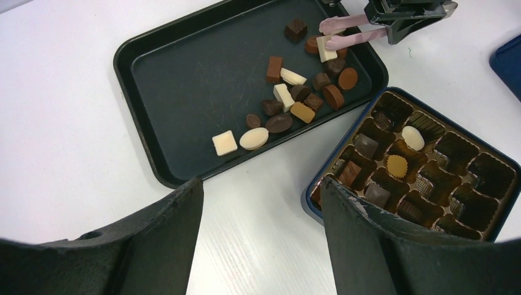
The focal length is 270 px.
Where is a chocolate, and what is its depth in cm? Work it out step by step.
Position in the image: (279, 123)
Edges: (268, 129), (291, 117)
Size in the image = √((291 - 268)² + (129 - 117)²) = 26 px
Physical size ≈ 3.5 cm
Depth = focal length · physical size / size in the image = 270 · 3.5 / 26 = 36.3 cm
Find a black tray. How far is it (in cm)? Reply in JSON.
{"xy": [190, 66], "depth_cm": 39.9}
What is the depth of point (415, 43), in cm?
40.1
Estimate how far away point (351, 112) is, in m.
0.373
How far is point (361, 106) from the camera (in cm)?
37.4
